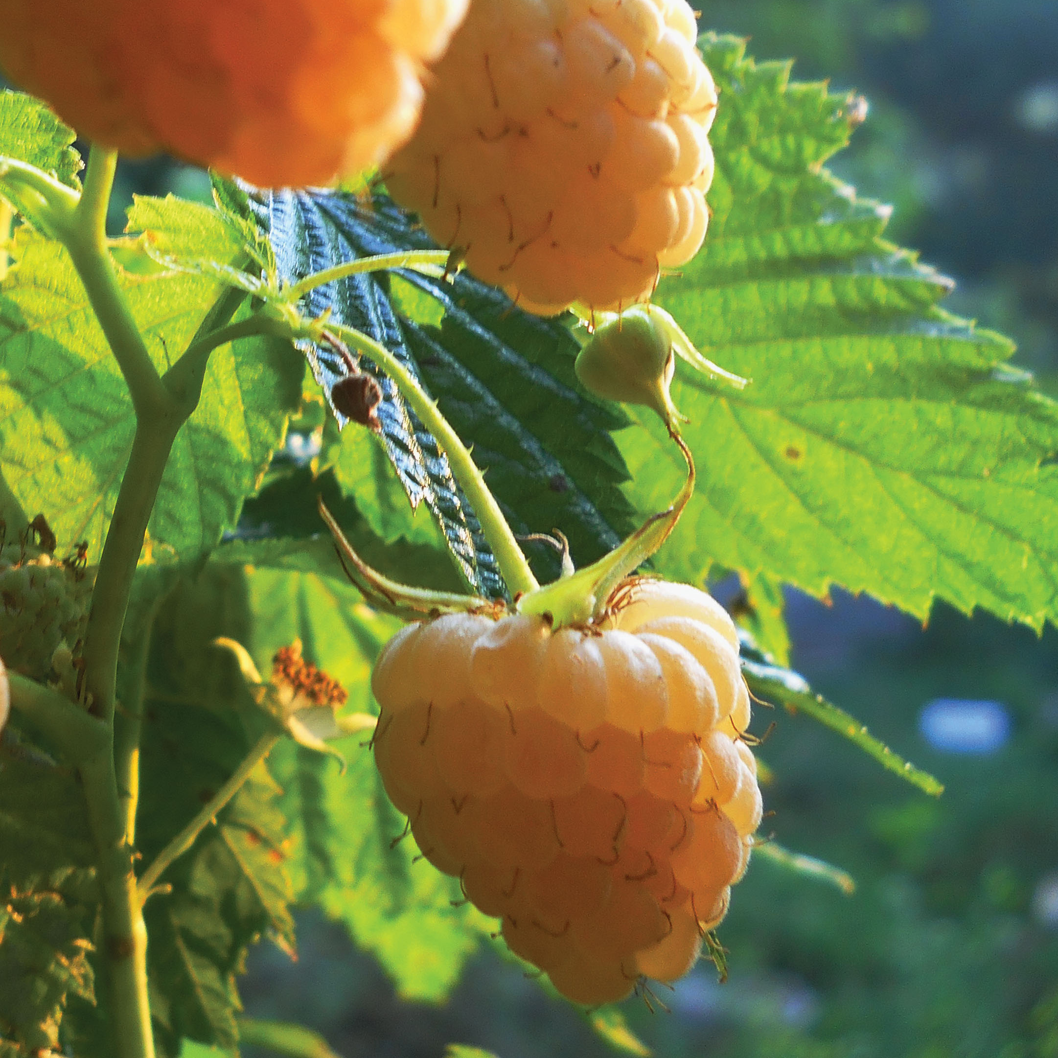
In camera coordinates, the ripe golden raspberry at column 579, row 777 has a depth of 11.5 cm.
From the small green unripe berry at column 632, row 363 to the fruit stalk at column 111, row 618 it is 3.0 cm.
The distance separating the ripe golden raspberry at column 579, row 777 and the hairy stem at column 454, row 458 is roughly 1.8 cm.
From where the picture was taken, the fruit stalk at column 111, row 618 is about 11.5 cm away.
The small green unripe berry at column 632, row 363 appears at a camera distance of 12.0 cm.
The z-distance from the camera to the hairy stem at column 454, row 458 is 12.1 cm.
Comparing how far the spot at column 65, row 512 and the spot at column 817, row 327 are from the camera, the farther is the spot at column 817, row 327.
